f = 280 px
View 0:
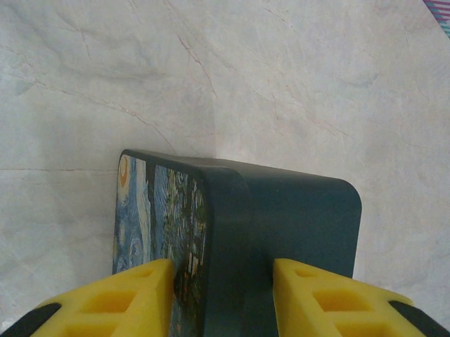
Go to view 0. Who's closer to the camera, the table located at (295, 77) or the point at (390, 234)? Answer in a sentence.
Comparing the table located at (295, 77) and the point at (390, 234), the smaller distance from the camera belongs to the table located at (295, 77).

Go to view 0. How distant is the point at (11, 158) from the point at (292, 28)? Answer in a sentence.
The real-world distance between the point at (292, 28) and the point at (11, 158) is approximately 9 inches.

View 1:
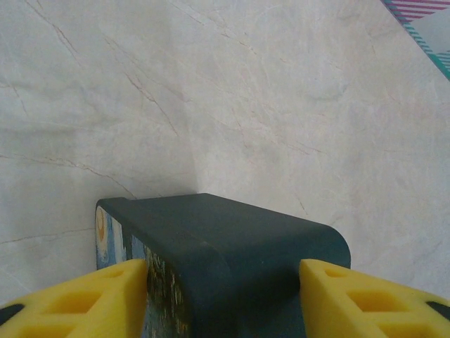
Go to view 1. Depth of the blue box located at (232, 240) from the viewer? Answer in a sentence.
The distance from the camera to the blue box located at (232, 240) is 4 inches.

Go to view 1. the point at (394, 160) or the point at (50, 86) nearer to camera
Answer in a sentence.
Comparing the point at (394, 160) with the point at (50, 86), the nearer to the camera is the point at (50, 86).

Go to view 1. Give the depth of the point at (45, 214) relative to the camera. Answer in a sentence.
The z-distance from the camera to the point at (45, 214) is 6 inches.

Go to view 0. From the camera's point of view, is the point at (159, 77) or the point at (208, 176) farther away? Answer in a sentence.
Given the point at (208, 176) and the point at (159, 77), the farther one from the lens is the point at (159, 77).

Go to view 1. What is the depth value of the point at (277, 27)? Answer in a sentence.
The distance from the camera to the point at (277, 27) is 9 inches.

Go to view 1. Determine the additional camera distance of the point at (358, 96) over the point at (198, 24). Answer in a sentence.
The point at (358, 96) sits deeper in the scene than the point at (198, 24), by 4 inches.

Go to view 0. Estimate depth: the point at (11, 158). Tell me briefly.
The point at (11, 158) is at a depth of 6 inches.

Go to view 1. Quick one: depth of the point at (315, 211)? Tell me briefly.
The depth of the point at (315, 211) is 11 inches.

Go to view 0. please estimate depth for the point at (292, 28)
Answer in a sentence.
Seen from the camera, the point at (292, 28) lies at a depth of 9 inches.

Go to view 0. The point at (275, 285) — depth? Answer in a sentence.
By my estimate, the point at (275, 285) is 3 inches from the camera.

